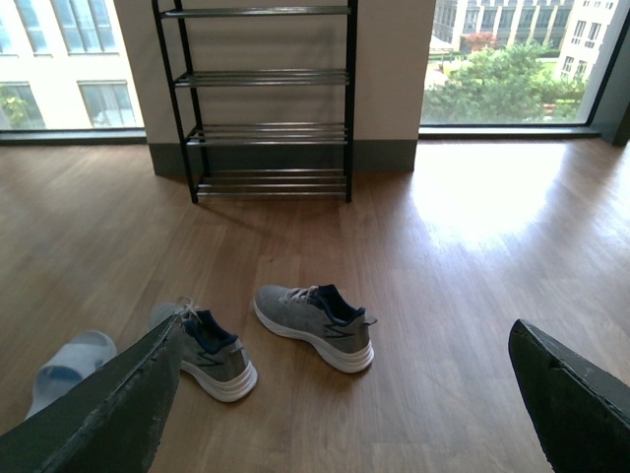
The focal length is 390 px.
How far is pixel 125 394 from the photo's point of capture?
72 millimetres

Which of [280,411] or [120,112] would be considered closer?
[280,411]

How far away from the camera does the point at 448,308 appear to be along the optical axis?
0.82 metres

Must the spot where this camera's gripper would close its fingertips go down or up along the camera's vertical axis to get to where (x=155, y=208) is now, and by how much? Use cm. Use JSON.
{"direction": "up", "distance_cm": 12.4}

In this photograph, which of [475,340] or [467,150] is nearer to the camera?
[475,340]

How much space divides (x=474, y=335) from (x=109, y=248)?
2.961 ft

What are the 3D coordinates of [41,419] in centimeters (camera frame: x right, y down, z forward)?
(-4.5, 3.0, 6.4)

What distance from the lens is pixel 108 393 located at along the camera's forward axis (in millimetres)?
70

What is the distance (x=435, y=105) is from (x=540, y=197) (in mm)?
638

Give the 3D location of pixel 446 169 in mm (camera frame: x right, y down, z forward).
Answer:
(479, -260, 1429)

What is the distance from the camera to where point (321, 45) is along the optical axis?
44.37 inches

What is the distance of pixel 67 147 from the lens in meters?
1.67

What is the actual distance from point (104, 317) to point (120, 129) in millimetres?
1180

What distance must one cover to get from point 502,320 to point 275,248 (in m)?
0.55

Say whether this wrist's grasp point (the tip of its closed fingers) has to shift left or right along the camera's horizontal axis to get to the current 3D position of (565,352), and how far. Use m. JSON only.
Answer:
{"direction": "right", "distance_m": 0.046}

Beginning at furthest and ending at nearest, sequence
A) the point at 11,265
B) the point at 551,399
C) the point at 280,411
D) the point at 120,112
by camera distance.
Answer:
the point at 120,112 > the point at 11,265 > the point at 280,411 > the point at 551,399

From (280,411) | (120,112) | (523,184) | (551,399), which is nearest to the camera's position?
(551,399)

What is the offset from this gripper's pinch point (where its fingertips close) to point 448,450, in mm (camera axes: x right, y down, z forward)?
(192, 292, 484)

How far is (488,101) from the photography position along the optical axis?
5.366ft

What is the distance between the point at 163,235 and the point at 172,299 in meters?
0.28

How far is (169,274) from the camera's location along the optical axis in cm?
92.5

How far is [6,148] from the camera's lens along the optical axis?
165.7 cm

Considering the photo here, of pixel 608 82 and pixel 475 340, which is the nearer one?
pixel 475 340

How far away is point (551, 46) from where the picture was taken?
1.52 m

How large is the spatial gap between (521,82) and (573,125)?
31.2cm

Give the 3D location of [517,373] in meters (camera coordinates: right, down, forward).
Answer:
(0.050, 0.033, 0.096)

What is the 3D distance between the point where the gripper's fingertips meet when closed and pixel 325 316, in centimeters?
57.7
